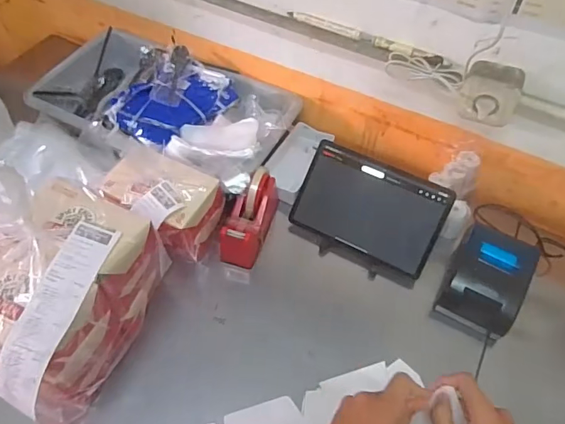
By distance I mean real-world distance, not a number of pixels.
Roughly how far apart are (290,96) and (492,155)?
0.393 meters

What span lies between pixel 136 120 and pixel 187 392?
0.490m

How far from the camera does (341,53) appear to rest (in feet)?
2.706

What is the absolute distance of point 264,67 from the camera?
935 mm

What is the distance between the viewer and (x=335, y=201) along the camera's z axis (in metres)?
0.826

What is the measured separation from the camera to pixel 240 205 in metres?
0.816

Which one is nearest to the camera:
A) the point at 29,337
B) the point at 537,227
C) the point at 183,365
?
the point at 29,337

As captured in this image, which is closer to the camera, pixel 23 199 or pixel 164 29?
pixel 23 199

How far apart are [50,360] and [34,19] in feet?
3.024

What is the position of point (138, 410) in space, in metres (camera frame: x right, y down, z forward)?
(-0.223, 0.308, 0.723)

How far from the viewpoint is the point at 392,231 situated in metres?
0.815

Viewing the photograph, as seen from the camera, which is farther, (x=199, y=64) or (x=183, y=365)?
(x=199, y=64)

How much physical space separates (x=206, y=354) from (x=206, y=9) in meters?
0.646

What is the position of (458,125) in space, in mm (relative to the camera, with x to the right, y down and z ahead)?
(309, -153, 820)

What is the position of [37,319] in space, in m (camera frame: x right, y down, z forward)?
(-0.285, 0.125, 0.544)

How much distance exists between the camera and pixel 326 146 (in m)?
0.830

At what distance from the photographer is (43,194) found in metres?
0.658

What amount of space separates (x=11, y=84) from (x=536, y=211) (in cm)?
125.2

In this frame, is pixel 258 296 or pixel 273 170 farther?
pixel 273 170

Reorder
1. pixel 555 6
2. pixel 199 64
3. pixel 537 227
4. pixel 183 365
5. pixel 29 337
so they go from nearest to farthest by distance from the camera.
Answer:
pixel 29 337 → pixel 555 6 → pixel 183 365 → pixel 537 227 → pixel 199 64

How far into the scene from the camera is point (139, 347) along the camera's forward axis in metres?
0.740

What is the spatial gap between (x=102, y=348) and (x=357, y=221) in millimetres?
456

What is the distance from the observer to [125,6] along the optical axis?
1.025 m
